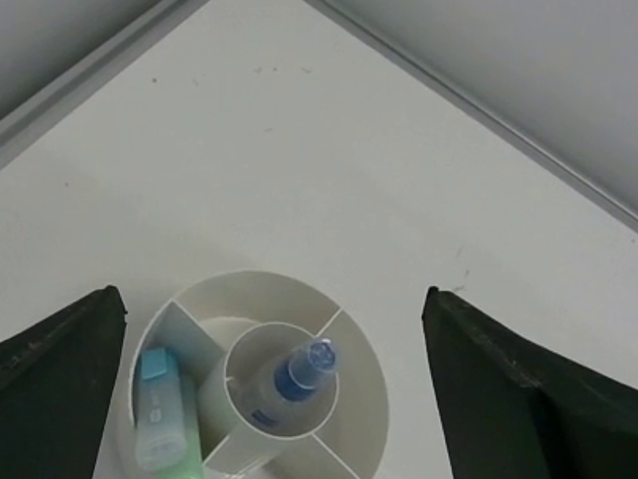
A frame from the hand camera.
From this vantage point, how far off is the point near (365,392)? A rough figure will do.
about 37 cm
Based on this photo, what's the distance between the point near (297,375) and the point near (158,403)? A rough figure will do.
about 7 cm
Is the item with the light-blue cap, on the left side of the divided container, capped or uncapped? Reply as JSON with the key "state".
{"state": "capped"}
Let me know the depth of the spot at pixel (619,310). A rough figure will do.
about 61 cm
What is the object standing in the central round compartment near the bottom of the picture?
A clear plastic bottle
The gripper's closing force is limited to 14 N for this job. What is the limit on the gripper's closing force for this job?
The closing force is limited to 14 N.
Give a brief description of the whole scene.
A round white container with dividers sits on a pale, slightly marked surface, holding a clear bottle in its centre and small bottles in a left-hand section. Two dark gripper fingers reach in from the lower left and right, and grey borders run along the upper edges of the surface.
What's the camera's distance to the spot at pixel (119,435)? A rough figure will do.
about 35 cm
